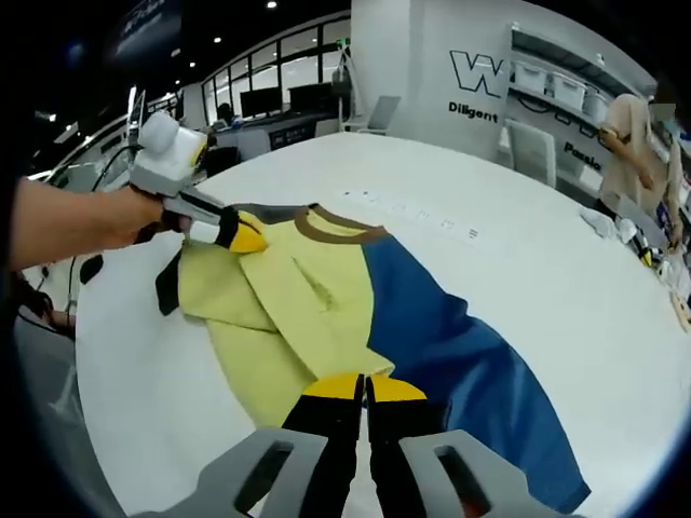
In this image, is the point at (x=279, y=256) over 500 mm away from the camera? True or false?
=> False.
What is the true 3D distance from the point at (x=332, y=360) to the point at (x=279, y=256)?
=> 142 mm.
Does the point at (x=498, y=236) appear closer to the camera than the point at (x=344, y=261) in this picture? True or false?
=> False.
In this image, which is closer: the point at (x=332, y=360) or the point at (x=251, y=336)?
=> The point at (x=332, y=360).
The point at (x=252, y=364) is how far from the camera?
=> 166 mm.
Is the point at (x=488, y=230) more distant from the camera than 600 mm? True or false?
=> False.
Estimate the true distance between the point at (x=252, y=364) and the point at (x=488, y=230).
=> 369 mm.
